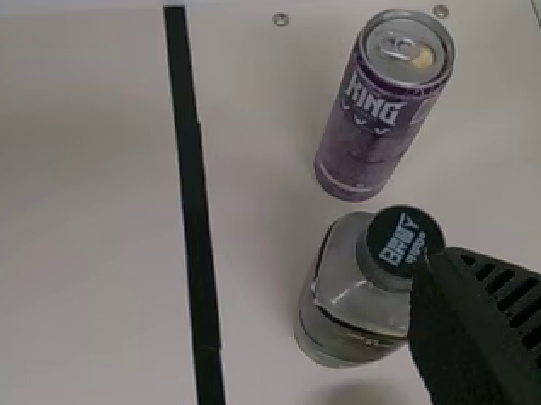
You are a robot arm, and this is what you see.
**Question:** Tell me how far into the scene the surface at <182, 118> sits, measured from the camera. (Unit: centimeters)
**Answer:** about 52.2 cm

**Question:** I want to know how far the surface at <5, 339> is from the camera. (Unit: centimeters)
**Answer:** about 43.9 cm

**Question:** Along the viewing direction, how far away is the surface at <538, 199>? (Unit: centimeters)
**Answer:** about 52.4 cm

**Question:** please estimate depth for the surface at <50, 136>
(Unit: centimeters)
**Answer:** about 50.4 cm

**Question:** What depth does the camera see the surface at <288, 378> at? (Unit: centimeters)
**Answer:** about 44.9 cm

